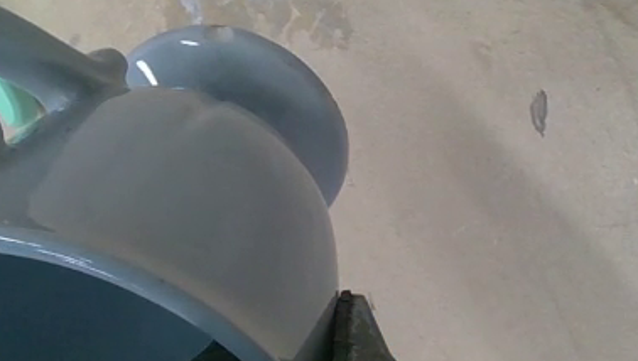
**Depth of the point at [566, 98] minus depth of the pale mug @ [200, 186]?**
From the viewpoint, the point at [566, 98] is farther than the pale mug @ [200, 186] by approximately 10.8 centimeters.

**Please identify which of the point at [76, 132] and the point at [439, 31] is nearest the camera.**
Of the point at [76, 132] and the point at [439, 31], nearest the camera position is the point at [76, 132].

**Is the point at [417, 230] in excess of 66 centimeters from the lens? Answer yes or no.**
No.

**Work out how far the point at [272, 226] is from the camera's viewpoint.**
The point at [272, 226] lies at roughly 12.0 centimeters from the camera.

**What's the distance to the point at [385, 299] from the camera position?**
Looking through the camera, the point at [385, 299] is about 31.0 centimeters away.

